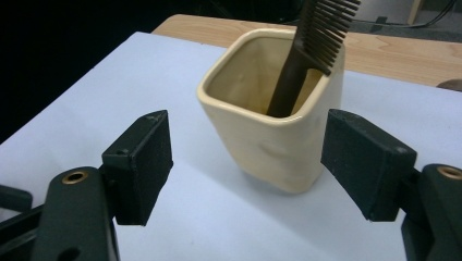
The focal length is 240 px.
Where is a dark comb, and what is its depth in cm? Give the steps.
Pixel: (311, 49)
Endpoints: (290, 50), (333, 64)
Apparent size = √((333 − 290)² + (64 − 50)²) = 45 px
Actual size ≈ 2.9 cm
Distance from the camera = focal length × actual size / apparent size = 240 × 2.9 / 45 = 15.5 cm
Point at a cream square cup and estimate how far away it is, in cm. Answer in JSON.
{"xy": [272, 147], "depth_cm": 15.1}
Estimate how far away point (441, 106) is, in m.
0.222
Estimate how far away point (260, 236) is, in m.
0.199
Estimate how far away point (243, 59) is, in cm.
19.4
